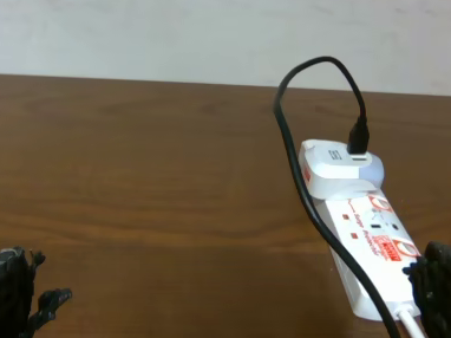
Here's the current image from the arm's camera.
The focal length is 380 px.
Query: Determine the left-right offset of the white adapter from the fingertips. I need it in millimetres.
Result: right by 107 millimeters
Query: How far forward, along the gripper's axis, is the white adapter from the tips of the jaws, in millimetres?
Result: 219 millimeters
